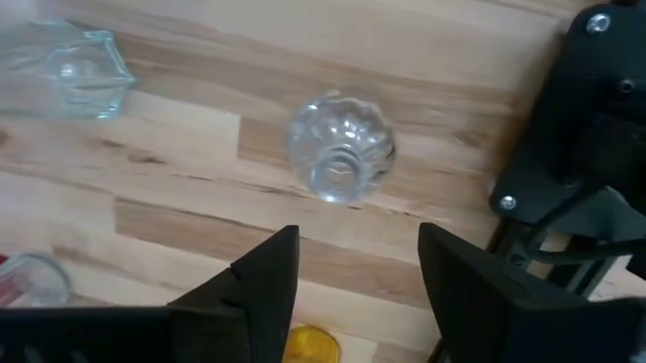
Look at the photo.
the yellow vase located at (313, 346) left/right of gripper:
left
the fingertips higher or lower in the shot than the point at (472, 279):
higher
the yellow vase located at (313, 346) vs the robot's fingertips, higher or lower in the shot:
lower
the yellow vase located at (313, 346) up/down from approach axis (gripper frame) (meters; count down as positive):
0.197
